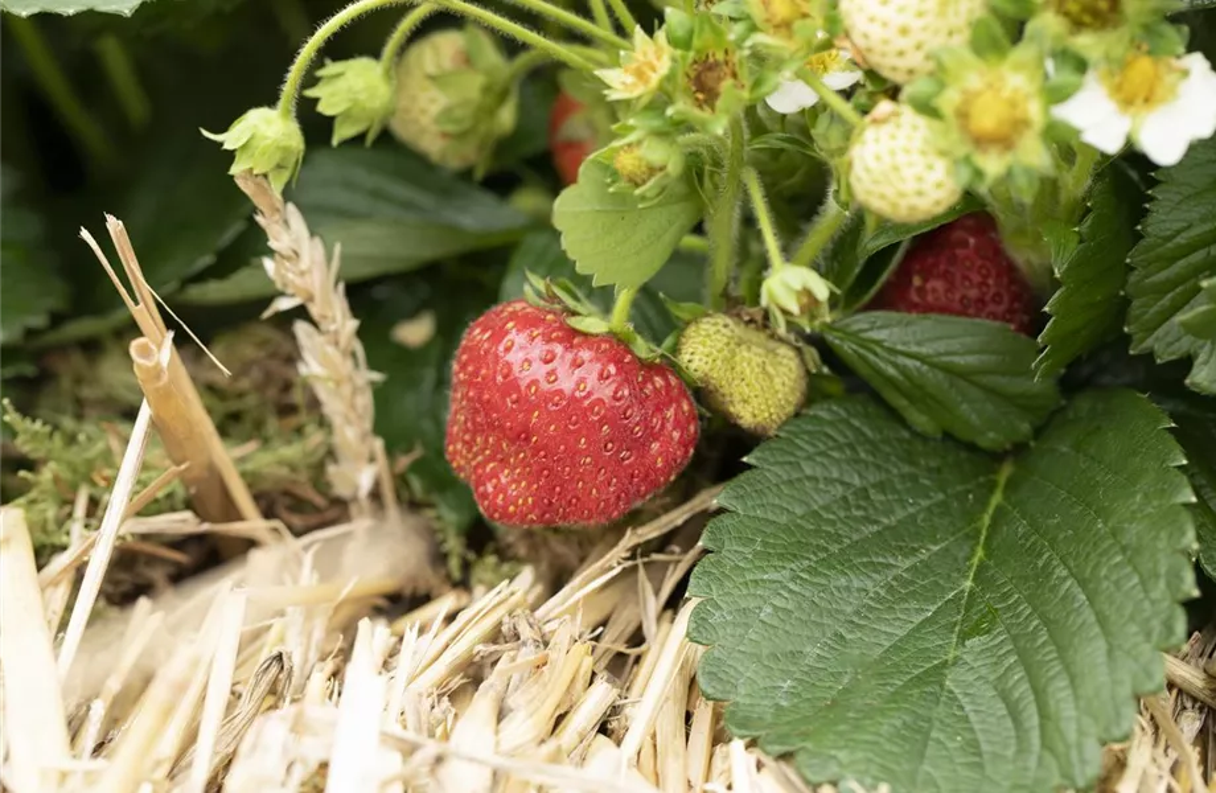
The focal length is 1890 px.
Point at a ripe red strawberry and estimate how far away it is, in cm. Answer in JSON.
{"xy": [562, 422], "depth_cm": 29.0}
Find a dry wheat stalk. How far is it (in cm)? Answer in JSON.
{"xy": [323, 341], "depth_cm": 31.6}
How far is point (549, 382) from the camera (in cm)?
28.9
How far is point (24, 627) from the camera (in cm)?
28.2
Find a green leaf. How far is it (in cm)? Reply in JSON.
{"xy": [376, 218], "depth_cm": 35.9}
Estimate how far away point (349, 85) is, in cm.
30.5
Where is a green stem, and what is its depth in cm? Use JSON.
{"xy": [726, 217], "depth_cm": 29.8}
